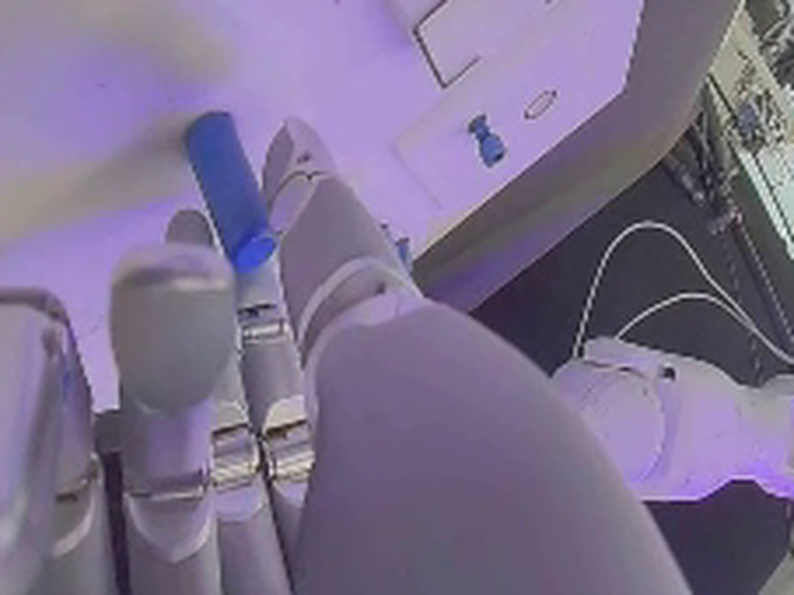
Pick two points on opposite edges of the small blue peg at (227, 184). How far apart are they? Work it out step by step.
Physical span ≈ 4.2 cm
Edges: (202, 118), (259, 265)
Span in the image = sqrt((259 - 202)^2 + (265 - 118)^2) = 158 px
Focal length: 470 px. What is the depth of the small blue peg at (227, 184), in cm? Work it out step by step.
Distance from the camera = focal length * physical span / span in the image = 470 * 4.2 / 158 = 12.5 cm
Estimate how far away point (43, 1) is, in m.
0.081
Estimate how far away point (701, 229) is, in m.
0.675
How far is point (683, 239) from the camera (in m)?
0.682
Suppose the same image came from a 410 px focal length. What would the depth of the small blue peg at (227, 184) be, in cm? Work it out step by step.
Distance from the camera = focal length * physical span / span in the image = 410 * 4.2 / 158 = 10.9 cm
